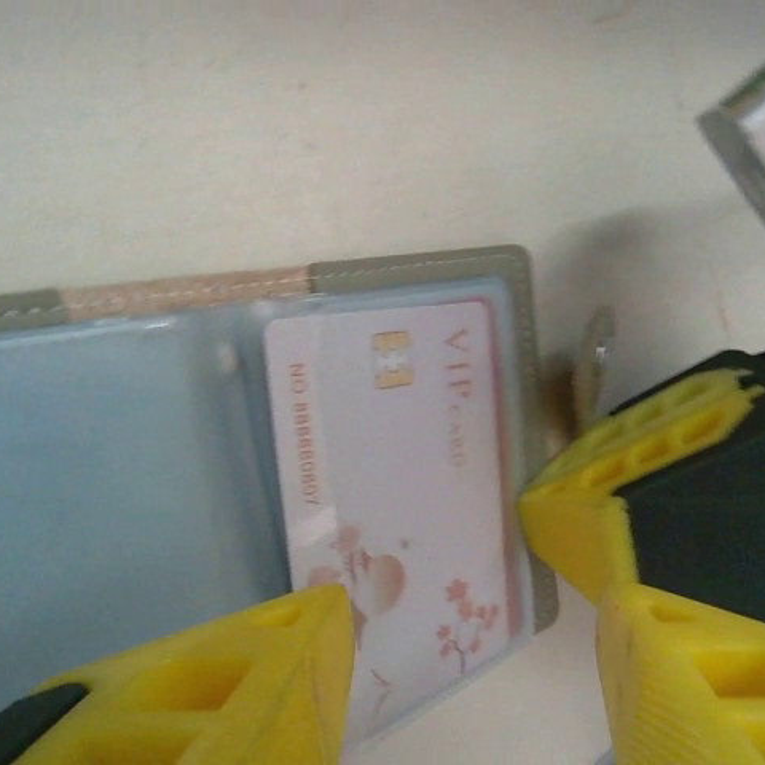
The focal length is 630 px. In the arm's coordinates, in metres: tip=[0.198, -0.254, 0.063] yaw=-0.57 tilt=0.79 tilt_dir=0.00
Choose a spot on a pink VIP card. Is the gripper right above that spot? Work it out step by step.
Pink VIP card: at (400, 478)
Spot straight below the gripper: (340, 548)
Offset right in the picture ≈ 0.015 m
Offset up in the picture ≈ 0.012 m
Picture right, in the arm's axes = (cos(yaw), sin(yaw)) = (cos(-0.57), sin(-0.57)) = (0.842, -0.540)
Picture up, in the arm's axes = (-sin(yaw), cos(yaw)) = (0.540, 0.842)
Move = offset right · picture right + offset up · picture up = 0.015 · (0.842, -0.540) + 0.012 · (0.540, 0.842) = (0.019, 0.002) m
Target = tip + move = (0.198, -0.254) + (0.019, 0.002) = (0.217, -0.252) m
Distance to move = √(0.019² + 0.002²) = 0.019 m
Lined up (within 0.02 m)? 0.019 < 0.02, so yes
